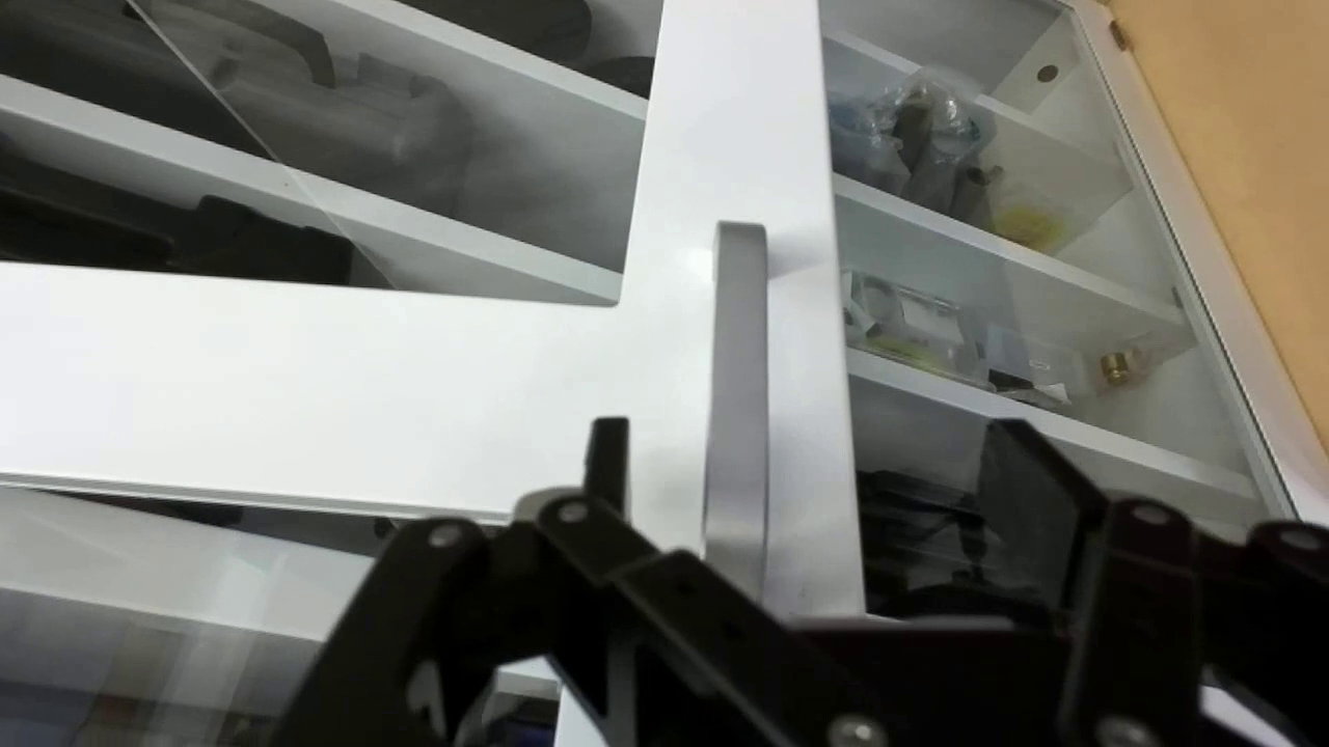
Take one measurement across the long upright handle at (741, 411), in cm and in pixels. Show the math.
Physical span ≈ 1.2 cm
Edge pixels: (712, 410), (769, 412)
Apparent span = √((769 - 712)² + (412 - 410)²) = 57 px
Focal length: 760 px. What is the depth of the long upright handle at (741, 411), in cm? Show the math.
Distance = focal length · physical span / apparent span = 760 · 1.2 / 57 = 16.0 cm
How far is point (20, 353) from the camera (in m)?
0.199
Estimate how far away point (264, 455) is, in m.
0.183
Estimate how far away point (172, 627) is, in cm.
32.2
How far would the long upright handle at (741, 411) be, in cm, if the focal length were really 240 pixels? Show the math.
Distance = focal length · physical span / apparent span = 240 · 1.2 / 57 = 5.1 cm
